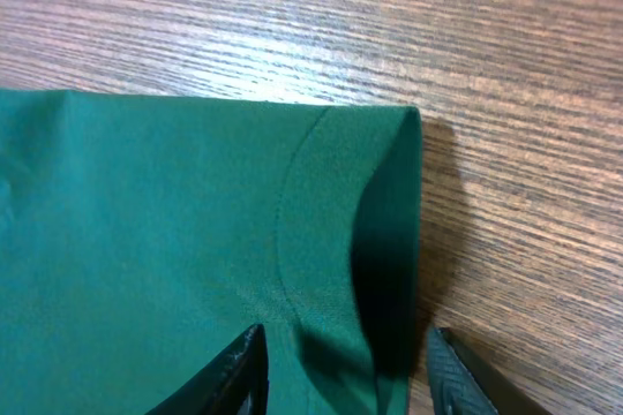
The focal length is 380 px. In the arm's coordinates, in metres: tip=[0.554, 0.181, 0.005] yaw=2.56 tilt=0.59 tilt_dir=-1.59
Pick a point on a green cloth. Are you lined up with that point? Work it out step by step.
Green cloth: at (164, 208)
Going straight down, the gripper lands at: (366, 335)
Error right in the picture ≈ -0.074 m
Error up in the picture ≈ 0.036 m
Picture right, in the arm's axes = (cos(yaw), sin(yaw)) = (cos(2.56), sin(2.56)) = (-0.836, 0.549)
Picture up, in the arm's axes = (-sin(yaw), cos(yaw)) = (-0.549, -0.836)
Move = error right · picture right + error up · picture up = -0.074 · (-0.836, 0.549) + 0.036 · (-0.549, -0.836) = (0.042, -0.071) m
New position = tip + move = (0.554, 0.181) + (0.042, -0.071) = (0.596, 0.110) m
Distance to move = √(0.042² + (-0.071)²) = 0.082 m
Lined up (within 0.02 m)? 0.082 ≥ 0.02, so no
